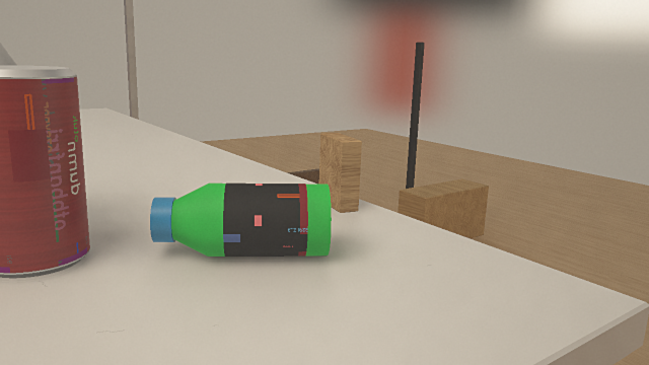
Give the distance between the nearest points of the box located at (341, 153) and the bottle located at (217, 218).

73 mm

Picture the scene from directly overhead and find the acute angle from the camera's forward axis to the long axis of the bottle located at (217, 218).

84 degrees

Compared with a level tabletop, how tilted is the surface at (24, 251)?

90 degrees

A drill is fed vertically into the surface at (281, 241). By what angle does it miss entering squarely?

72 degrees

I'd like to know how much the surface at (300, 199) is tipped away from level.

39 degrees

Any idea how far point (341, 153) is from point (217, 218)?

153 mm

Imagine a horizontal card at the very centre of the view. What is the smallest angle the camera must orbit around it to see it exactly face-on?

76 degrees

